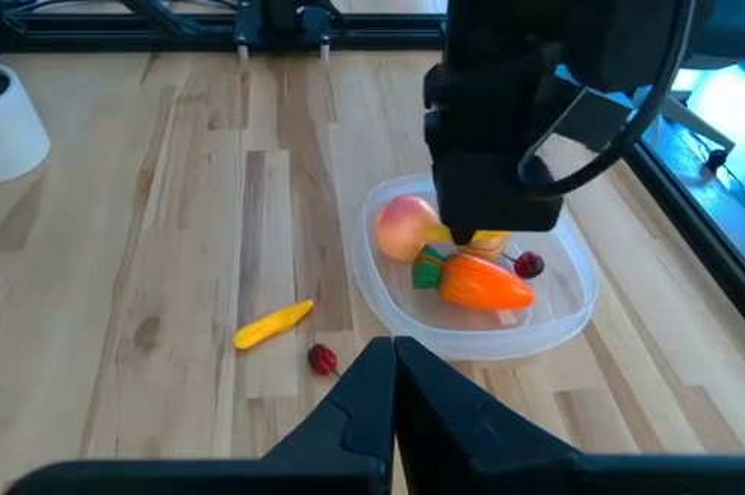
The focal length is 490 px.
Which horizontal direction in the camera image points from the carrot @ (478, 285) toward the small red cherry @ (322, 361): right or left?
left
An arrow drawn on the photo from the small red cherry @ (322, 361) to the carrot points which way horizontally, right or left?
right
